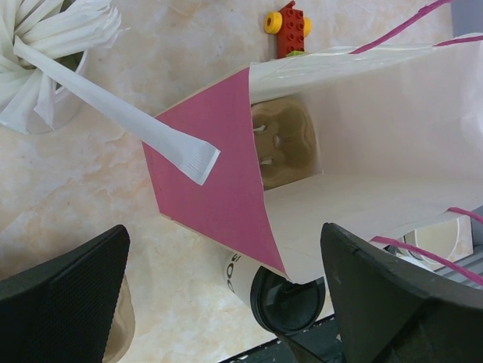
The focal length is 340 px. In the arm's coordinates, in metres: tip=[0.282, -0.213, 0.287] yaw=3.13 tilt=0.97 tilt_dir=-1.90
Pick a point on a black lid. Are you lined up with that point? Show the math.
Black lid: at (286, 303)
Where the gripper would land if lowered straight down: (126, 210)
Gap right in the picture ≈ 0.144 m
Gap up in the picture ≈ -0.093 m
Picture right, in the arm's axes = (cos(yaw), sin(yaw)) = (cos(3.13), sin(3.13)) = (-1.000, 0.012)
Picture up, in the arm's axes = (-sin(yaw), cos(yaw)) = (-0.012, -1.000)
Move = gap right × picture right + gap up × picture up = 0.144 × (-1.000, 0.012) + (-0.093) × (-0.012, -1.000) = (-0.143, 0.095) m
New position = tip + move = (0.282, -0.213) + (-0.143, 0.095) = (0.139, -0.118) m
Length of the move = √((-0.143)² + 0.095²) = 0.172 m
Lined up (within 0.02 m)? 0.172 ≥ 0.02, so no
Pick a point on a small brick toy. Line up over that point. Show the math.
Small brick toy: at (288, 25)
Where the gripper would land if lowered straight down: (126, 210)
Gap right in the picture ≈ 0.199 m
Gap up in the picture ≈ 0.246 m
Picture right, in the arm's axes = (cos(yaw), sin(yaw)) = (cos(3.13), sin(3.13)) = (-1.000, 0.012)
Picture up, in the arm's axes = (-sin(yaw), cos(yaw)) = (-0.012, -1.000)
Move = gap right × picture right + gap up × picture up = 0.199 × (-1.000, 0.012) + 0.246 × (-0.012, -1.000) = (-0.202, -0.244) m
New position = tip + move = (0.282, -0.213) + (-0.202, -0.244) = (0.080, -0.457) m
Length of the move = √((-0.202)² + (-0.244)²) = 0.317 m
Lined up to begin with (within 0.02 m)? 0.317 ≥ 0.02, so no
